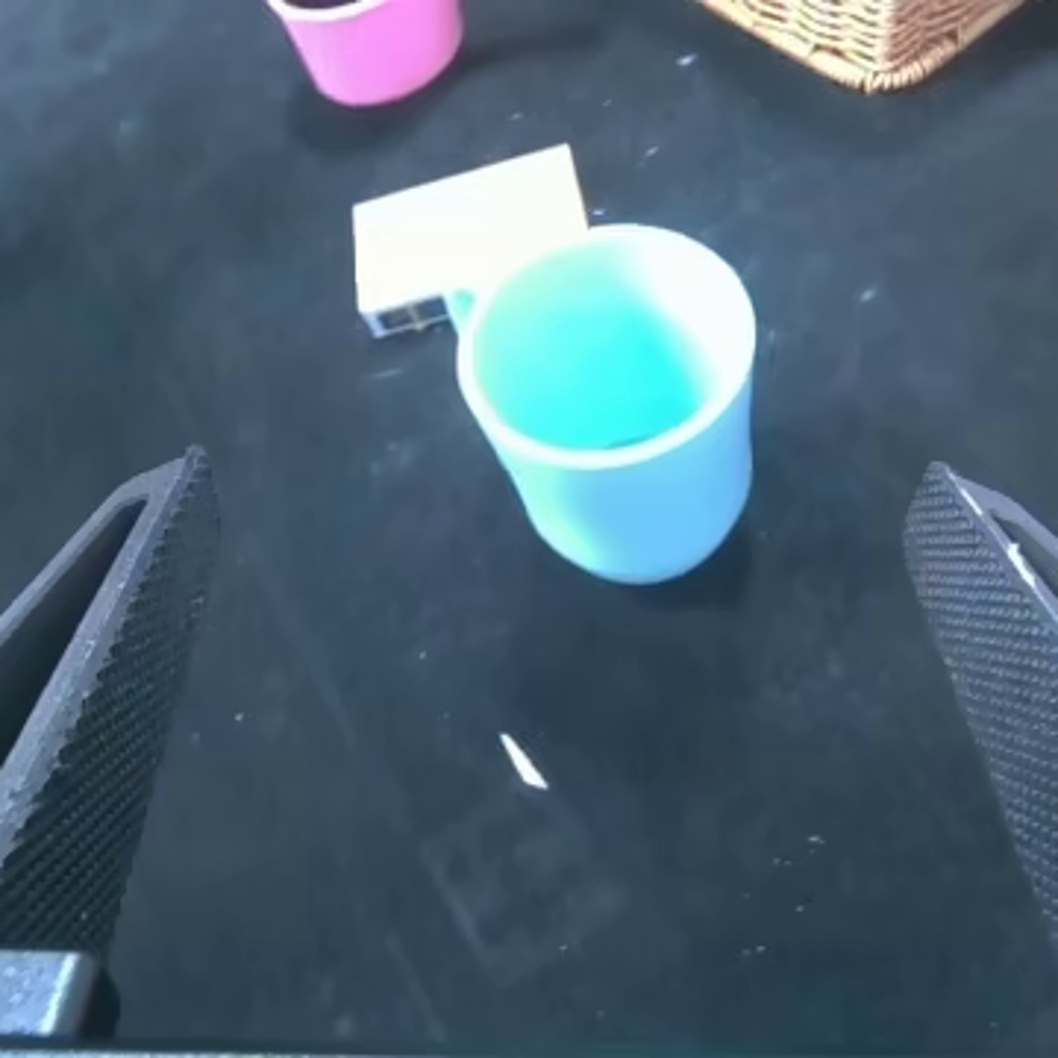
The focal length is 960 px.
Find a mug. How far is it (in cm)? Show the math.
Position in the image: (603, 339)
Edge pixels: (557, 248), (709, 552)
Apparent size = sqrt((709 - 557)^2 + (552 - 248)^2) = 340 px
Actual size ≈ 10.5 cm
Depth = focal length * actual size / apparent size = 960 * 10.5 / 340 = 29.6 cm
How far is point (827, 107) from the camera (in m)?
0.391
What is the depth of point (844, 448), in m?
0.323
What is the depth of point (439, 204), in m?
0.404
